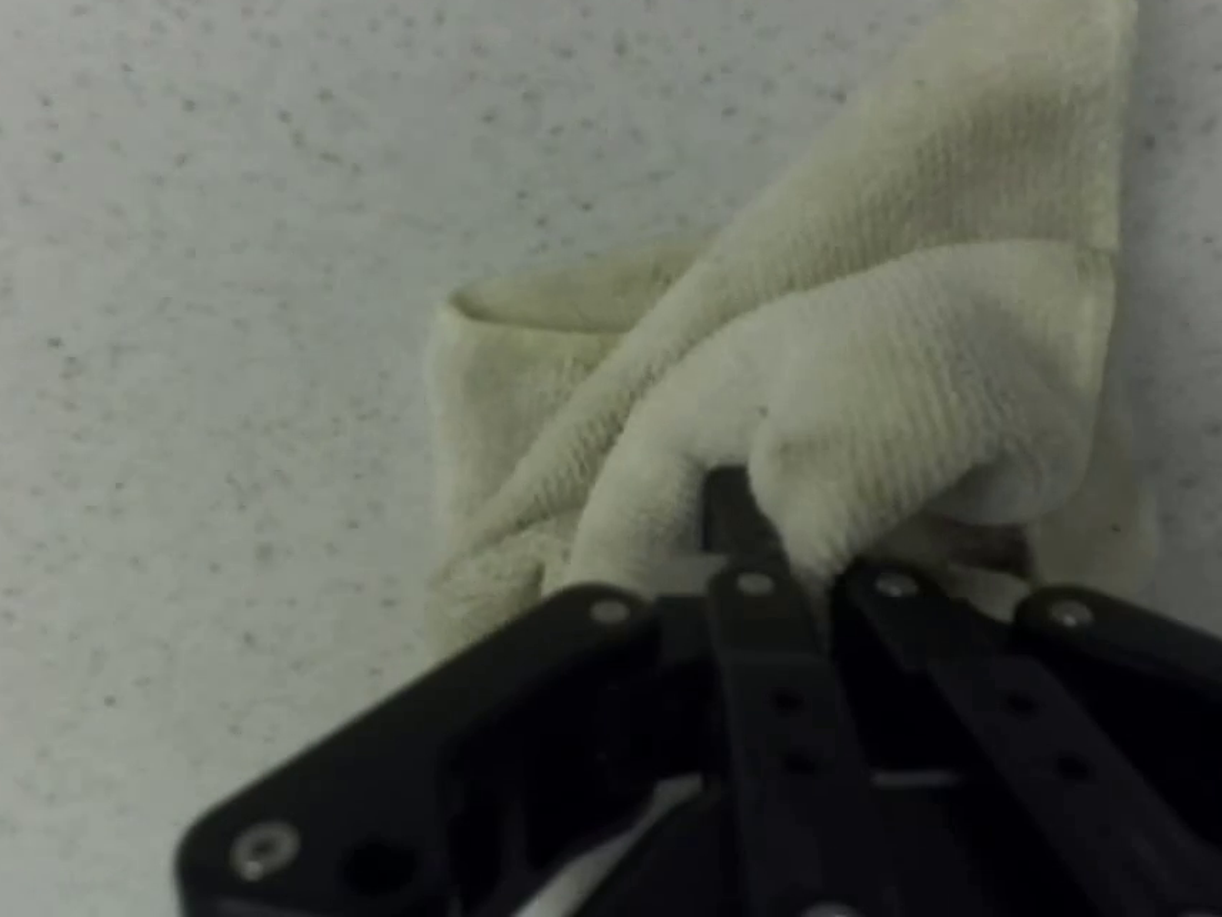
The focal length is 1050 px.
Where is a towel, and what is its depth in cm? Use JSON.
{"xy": [850, 350], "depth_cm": 14.9}
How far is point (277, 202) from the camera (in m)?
0.176
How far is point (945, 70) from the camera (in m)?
0.165
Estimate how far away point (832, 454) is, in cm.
14.1
